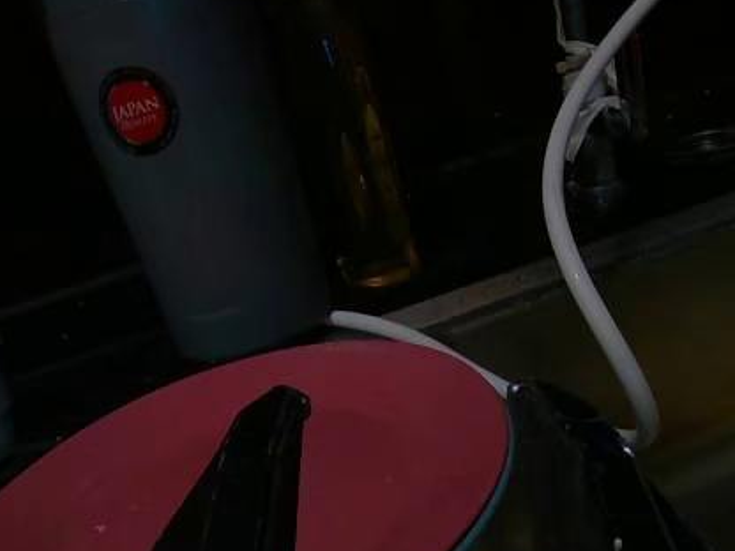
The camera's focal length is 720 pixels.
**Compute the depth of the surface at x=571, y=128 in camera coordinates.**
40.8 centimeters

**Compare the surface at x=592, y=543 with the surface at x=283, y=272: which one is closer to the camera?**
The surface at x=592, y=543

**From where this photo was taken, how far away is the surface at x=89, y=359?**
52.9 centimeters

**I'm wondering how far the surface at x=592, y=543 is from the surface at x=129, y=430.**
31.3 centimeters

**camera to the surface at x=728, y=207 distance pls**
54.7 centimeters

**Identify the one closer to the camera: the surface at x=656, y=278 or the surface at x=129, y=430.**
The surface at x=129, y=430

